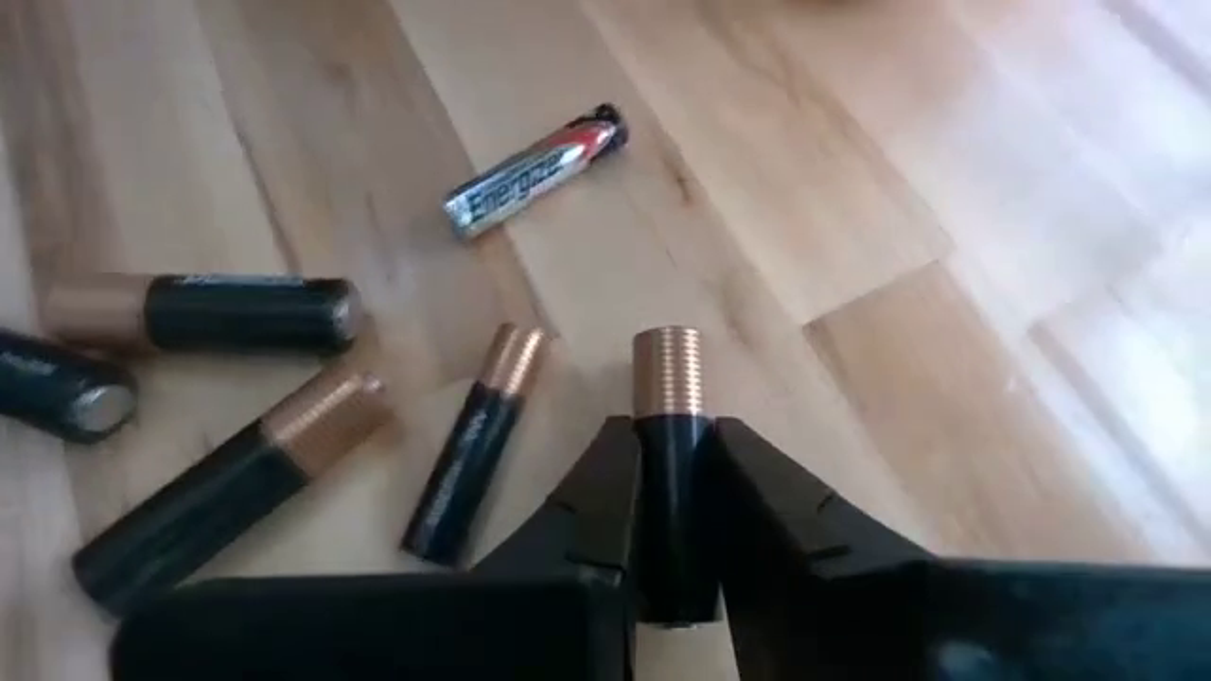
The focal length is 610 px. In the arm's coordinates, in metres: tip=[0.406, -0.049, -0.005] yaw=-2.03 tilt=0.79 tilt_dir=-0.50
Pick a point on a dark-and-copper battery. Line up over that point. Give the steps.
Dark-and-copper battery: pixel (123, 313)
Where the gripper would land: (677, 446)
Error right in the picture ≈ -0.097 m
Error up in the picture ≈ 0.019 m
Picture right, in the arm's axes = (cos(yaw), sin(yaw)) = (cos(-2.03), sin(-2.03)) = (-0.443, -0.896)
Picture up, in the arm's axes = (-sin(yaw), cos(yaw)) = (0.896, -0.443)
Move = error right × picture right + error up × picture up = -0.097 × (-0.443, -0.896) + 0.019 × (0.896, -0.443) = (0.060, 0.078) m
New position = tip + move = (0.406, -0.049) + (0.060, 0.078) = (0.466, 0.029) m
Length of the move = √(0.060² + 0.078²) = 0.098 m
Lined up before moving (within 0.02 m)? 0.098 ≥ 0.02, so no
